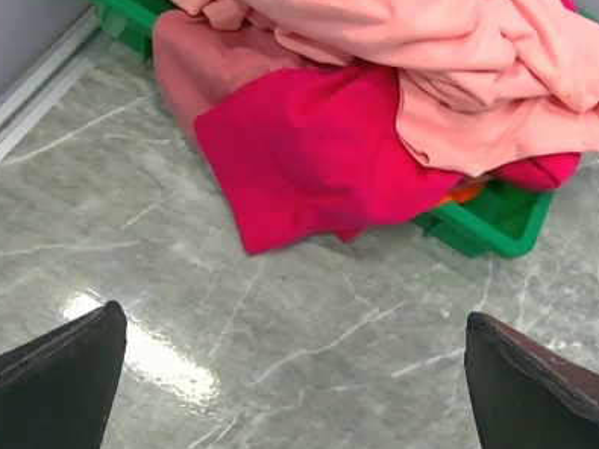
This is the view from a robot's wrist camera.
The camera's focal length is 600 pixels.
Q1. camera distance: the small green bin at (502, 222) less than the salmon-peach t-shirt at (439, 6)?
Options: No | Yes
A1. No

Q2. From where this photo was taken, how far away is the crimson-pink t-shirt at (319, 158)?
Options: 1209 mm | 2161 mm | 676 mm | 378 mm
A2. 378 mm

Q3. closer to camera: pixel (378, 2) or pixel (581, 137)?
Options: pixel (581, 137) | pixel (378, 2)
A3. pixel (378, 2)

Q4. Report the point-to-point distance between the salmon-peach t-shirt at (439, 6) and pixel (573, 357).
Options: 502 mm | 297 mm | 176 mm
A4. 297 mm

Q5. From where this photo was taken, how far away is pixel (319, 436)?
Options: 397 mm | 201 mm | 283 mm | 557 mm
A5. 397 mm

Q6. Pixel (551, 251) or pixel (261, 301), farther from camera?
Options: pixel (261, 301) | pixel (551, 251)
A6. pixel (551, 251)

